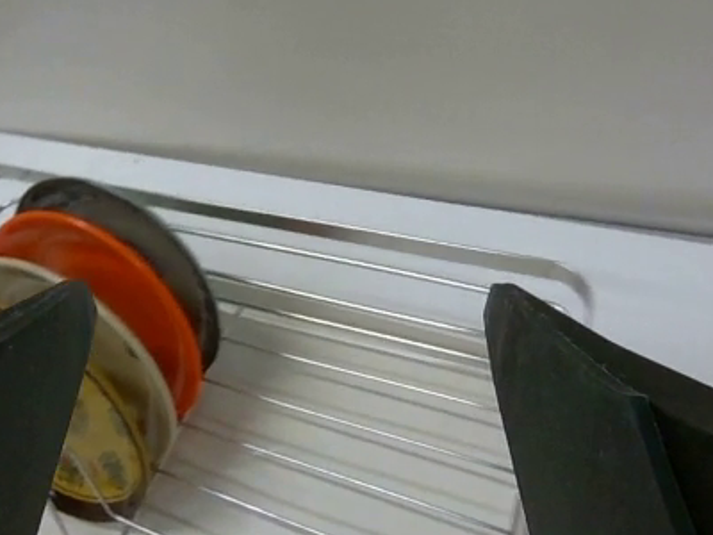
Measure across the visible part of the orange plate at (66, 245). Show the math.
Real size: about 12.9 cm
Edges: (19, 214), (200, 371)
Size in pixels = sqrt((200 - 19)^2 + (371 - 214)^2) = 240 px
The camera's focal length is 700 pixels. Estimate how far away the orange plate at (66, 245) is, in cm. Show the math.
Depth = focal length * real size / size in pixels = 700 * 12.9 / 240 = 37.6 cm
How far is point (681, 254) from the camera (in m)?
0.473
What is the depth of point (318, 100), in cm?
52.1
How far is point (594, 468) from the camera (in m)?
0.092
